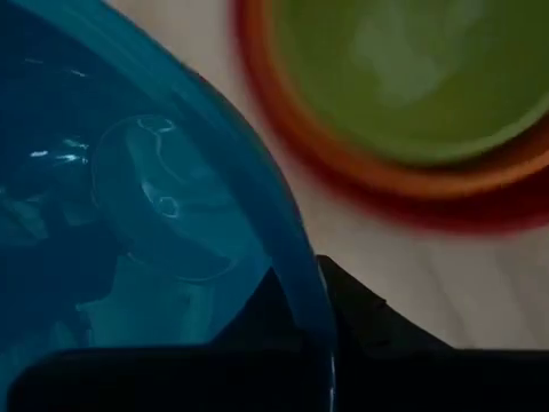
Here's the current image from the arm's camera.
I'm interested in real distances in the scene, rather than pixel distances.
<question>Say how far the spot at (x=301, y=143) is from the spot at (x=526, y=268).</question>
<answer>Roughly 22.9 centimetres.</answer>
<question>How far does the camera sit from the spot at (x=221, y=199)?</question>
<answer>Roughly 13.7 centimetres.</answer>
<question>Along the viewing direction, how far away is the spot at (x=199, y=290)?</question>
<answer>Roughly 14.8 centimetres.</answer>
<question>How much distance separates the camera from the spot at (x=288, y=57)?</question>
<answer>Roughly 22.7 centimetres.</answer>
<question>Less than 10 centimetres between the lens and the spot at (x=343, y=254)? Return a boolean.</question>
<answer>False</answer>
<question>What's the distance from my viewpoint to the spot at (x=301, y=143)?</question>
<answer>Roughly 22.0 centimetres.</answer>
